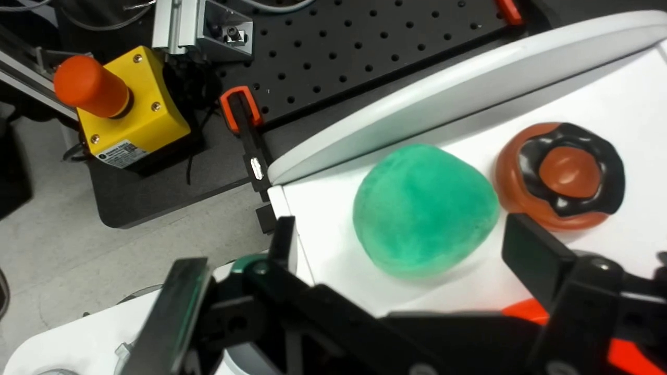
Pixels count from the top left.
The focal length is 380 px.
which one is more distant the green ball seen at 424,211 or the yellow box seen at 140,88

the yellow box

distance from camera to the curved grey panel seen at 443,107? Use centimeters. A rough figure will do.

around 20 centimeters

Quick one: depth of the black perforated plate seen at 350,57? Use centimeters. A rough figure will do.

around 35 centimeters

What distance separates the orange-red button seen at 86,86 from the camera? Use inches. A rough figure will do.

around 10 inches

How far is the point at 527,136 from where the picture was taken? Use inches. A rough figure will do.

around 8 inches

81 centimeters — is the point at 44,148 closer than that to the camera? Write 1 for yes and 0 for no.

0

